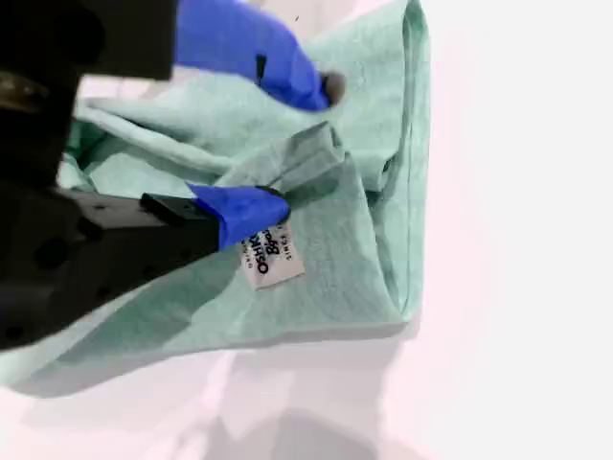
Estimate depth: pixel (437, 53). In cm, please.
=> Pixel (437, 53) sits about 13.6 cm away.
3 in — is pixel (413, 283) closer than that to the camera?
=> no
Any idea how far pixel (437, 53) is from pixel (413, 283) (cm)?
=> Just about 8.5 cm.
